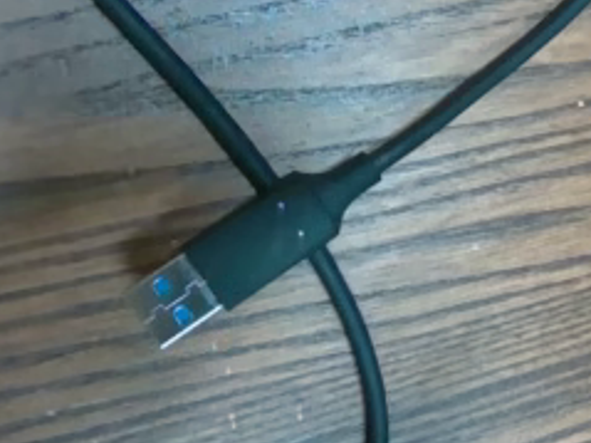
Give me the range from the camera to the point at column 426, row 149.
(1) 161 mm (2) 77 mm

1

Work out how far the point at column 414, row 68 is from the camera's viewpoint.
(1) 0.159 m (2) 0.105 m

1

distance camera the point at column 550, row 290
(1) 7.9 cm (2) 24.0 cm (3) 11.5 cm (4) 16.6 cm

4

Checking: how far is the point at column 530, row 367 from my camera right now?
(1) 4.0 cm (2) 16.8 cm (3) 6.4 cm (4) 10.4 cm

2

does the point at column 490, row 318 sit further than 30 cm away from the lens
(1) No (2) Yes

1

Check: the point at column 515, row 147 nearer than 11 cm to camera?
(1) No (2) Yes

1

